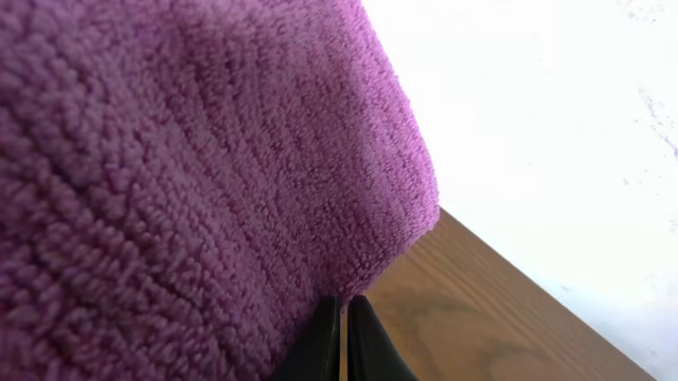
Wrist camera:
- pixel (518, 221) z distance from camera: 31.0 centimeters.
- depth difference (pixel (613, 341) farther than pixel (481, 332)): 14.7 centimeters.
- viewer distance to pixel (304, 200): 8.9 centimeters.
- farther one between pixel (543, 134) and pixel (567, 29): Pixel (543, 134).
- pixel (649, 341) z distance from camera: 40.2 centimeters.
